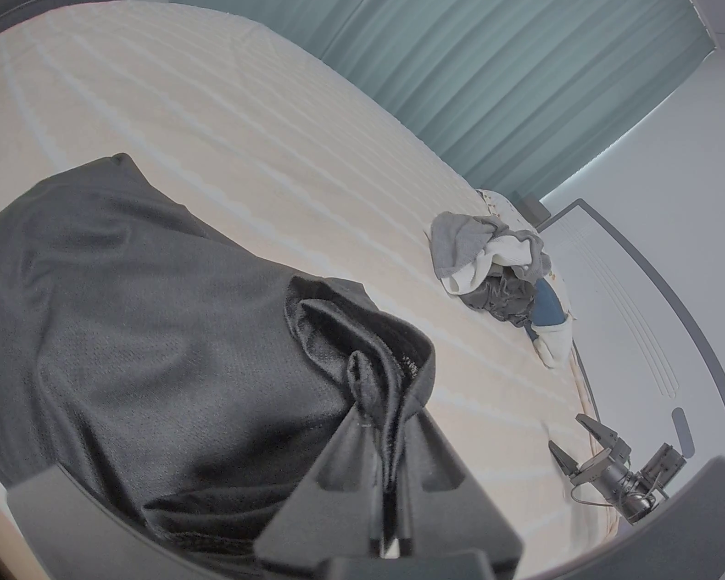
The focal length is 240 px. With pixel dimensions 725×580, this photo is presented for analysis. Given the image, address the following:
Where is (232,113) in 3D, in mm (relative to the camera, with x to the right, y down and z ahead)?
(-184, -236, 256)

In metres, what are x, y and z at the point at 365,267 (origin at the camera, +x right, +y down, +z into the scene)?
(0.003, -0.024, 0.259)

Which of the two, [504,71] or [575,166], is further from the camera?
[575,166]

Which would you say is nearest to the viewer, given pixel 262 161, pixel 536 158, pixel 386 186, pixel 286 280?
pixel 286 280

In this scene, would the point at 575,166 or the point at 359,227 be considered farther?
the point at 575,166

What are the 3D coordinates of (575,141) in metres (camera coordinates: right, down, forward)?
(1.353, -0.954, 0.993)

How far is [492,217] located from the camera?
0.40 m

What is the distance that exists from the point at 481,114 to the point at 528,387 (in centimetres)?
150.2

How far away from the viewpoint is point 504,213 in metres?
0.92

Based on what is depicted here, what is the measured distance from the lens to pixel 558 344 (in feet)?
1.39

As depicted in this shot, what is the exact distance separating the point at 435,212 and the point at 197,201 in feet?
1.51

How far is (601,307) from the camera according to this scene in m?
0.66

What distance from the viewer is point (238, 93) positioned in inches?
11.38

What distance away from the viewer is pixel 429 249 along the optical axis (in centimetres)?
38.2

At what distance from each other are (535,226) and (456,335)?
1384 mm

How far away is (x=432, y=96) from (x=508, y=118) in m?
0.48

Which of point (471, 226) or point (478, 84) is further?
point (478, 84)

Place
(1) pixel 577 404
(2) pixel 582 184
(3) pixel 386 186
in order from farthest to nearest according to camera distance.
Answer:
(2) pixel 582 184, (1) pixel 577 404, (3) pixel 386 186

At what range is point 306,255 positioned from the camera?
0.22 meters

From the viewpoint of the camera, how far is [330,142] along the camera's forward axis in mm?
378

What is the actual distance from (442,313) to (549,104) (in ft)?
5.36

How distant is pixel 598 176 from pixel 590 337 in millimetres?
1070

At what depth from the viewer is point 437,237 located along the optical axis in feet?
1.24
